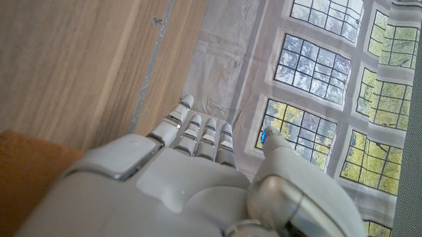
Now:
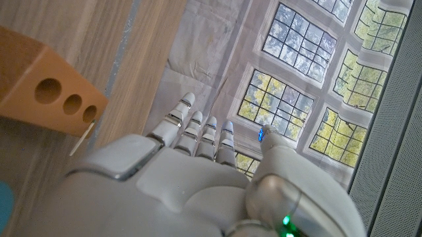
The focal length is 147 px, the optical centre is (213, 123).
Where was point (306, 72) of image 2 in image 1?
[324, 95]
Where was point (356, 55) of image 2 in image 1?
[374, 72]
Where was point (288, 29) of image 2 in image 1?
[298, 57]
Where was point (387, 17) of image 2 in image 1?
[398, 32]
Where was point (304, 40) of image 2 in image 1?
[316, 64]
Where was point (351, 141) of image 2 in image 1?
[386, 164]
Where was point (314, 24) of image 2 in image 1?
[324, 48]
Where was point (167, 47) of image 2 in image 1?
[180, 88]
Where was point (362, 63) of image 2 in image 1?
[382, 79]
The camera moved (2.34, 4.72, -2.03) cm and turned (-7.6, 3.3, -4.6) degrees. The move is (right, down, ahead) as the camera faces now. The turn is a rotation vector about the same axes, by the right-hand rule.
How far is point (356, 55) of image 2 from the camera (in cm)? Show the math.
Same point in image 1: (374, 72)
Lens distortion: small, but non-square pixels can throw off triangulation
Estimated depth ≈ 59.3 cm
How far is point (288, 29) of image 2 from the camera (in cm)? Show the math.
Same point in image 1: (298, 57)
Lens distortion: small, but non-square pixels can throw off triangulation
Estimated depth ≈ 52.3 cm
